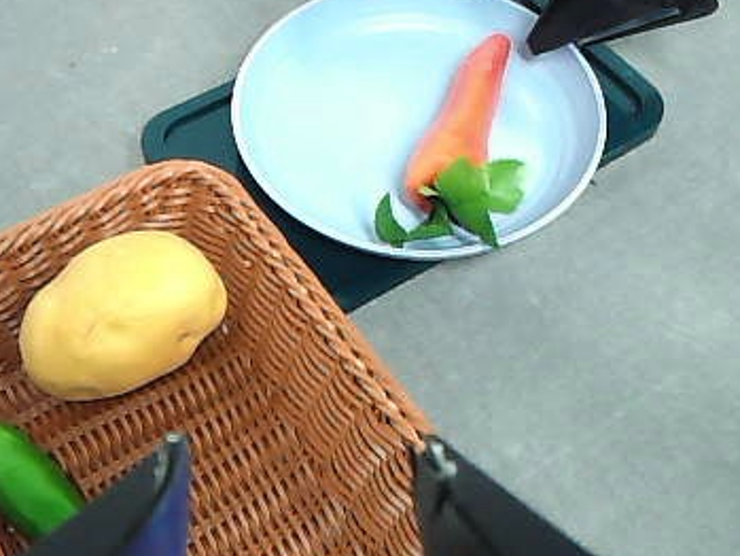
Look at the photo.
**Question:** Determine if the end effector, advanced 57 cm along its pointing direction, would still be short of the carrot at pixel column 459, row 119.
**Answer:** No.

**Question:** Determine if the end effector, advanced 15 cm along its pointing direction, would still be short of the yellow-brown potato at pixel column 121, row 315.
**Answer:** Yes.

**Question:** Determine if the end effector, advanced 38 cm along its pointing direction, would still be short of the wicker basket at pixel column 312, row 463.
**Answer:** No.

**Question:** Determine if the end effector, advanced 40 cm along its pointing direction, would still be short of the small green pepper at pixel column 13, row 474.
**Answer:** No.

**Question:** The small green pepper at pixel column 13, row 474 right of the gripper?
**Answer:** No.

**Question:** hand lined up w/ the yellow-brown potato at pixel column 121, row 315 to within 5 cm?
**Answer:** No.

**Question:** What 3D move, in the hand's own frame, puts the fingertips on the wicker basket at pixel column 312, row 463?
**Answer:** Right 0.3 cm / down 16.0 cm / forward 27.1 cm.

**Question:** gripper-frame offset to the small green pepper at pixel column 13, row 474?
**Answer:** Left 12.0 cm / down 14.3 cm / forward 23.6 cm.

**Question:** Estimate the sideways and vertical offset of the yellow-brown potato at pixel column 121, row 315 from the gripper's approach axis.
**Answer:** Left 7.8 cm / down 8.7 cm.

